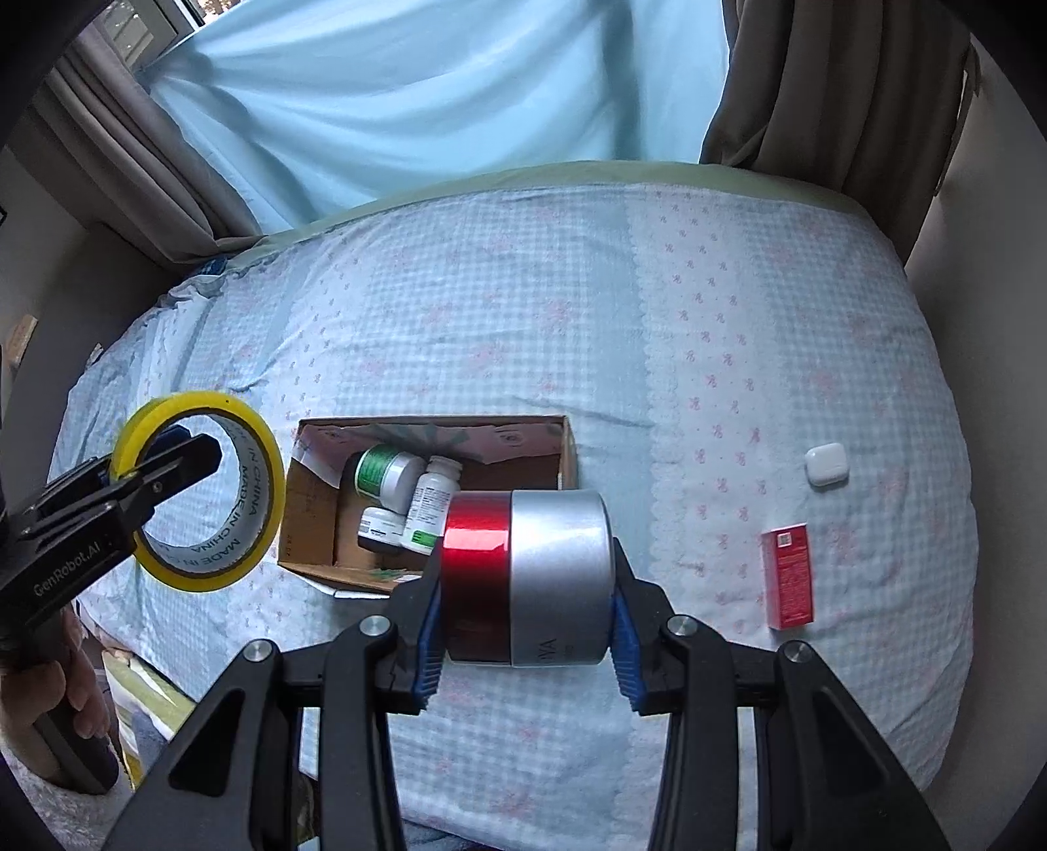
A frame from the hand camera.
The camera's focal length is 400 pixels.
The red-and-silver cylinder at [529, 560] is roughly 0.04 meters across.
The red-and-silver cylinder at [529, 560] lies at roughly 0.08 meters from the camera.
